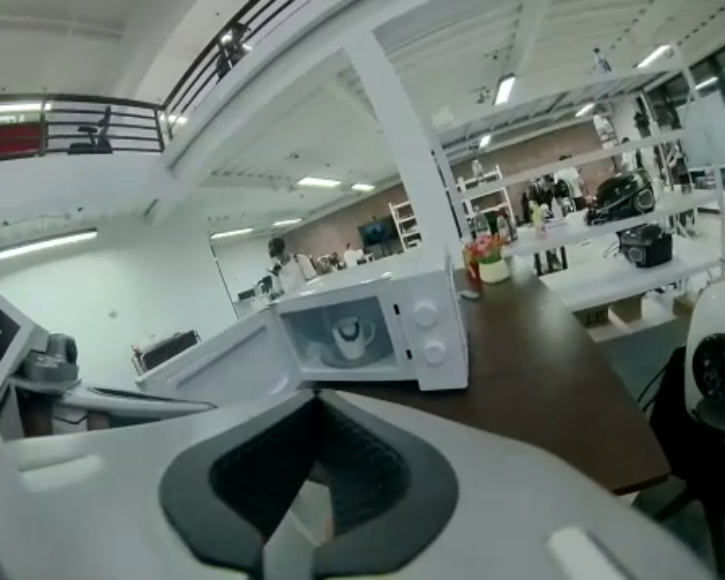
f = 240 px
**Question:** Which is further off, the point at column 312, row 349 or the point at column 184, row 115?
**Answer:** point at column 184, row 115

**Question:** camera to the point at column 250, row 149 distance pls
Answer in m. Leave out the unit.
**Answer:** 2.47

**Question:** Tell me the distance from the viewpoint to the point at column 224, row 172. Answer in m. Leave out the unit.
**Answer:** 2.75

